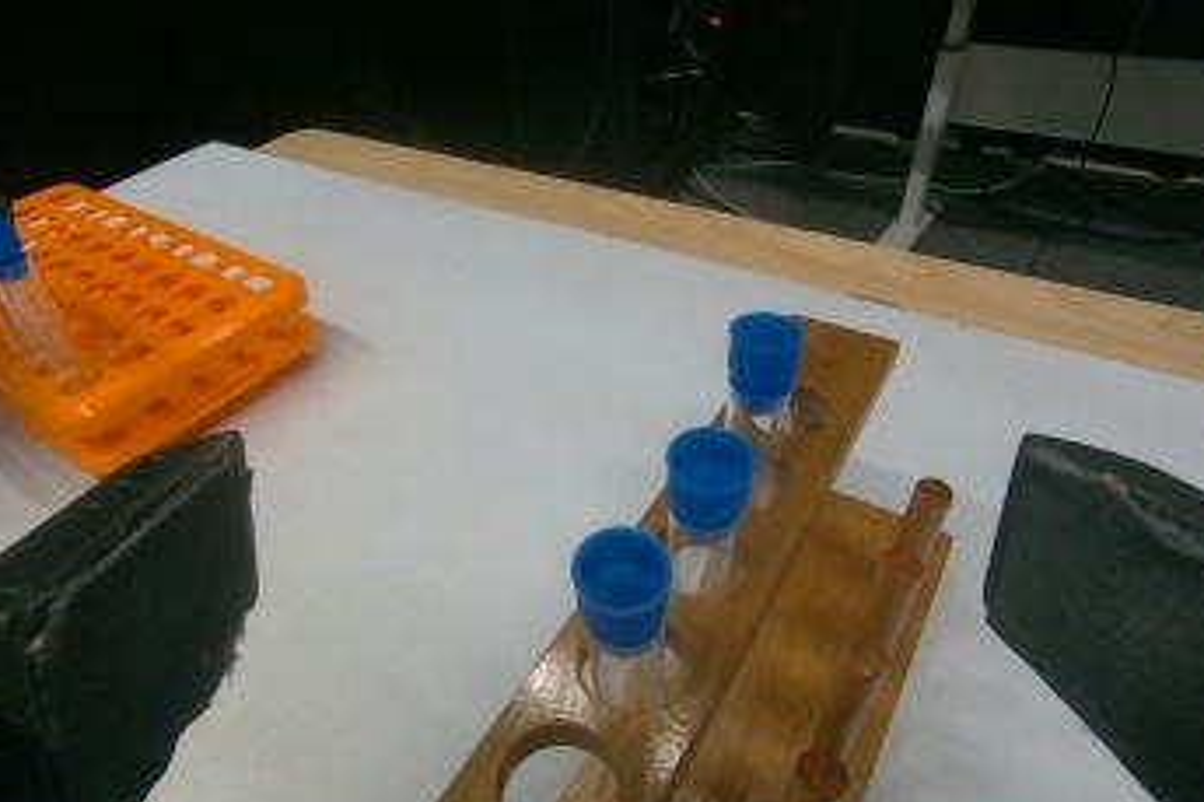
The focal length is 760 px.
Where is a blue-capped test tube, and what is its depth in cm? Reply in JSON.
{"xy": [621, 565], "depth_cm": 12.7}
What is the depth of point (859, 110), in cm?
204.1
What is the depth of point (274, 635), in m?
0.268
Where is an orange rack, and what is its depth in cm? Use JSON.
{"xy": [190, 323], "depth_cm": 34.3}
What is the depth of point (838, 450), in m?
0.197
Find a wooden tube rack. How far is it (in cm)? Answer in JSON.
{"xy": [659, 796], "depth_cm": 13.4}
